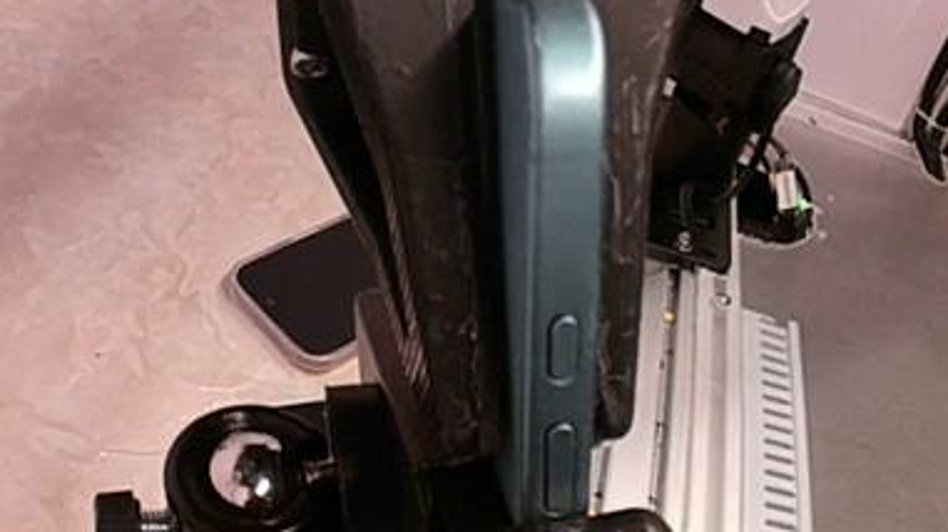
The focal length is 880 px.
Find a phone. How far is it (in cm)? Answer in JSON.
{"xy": [558, 202], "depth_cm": 7.9}
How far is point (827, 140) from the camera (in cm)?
75.5
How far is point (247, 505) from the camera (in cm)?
11.5
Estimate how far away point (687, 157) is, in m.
0.58
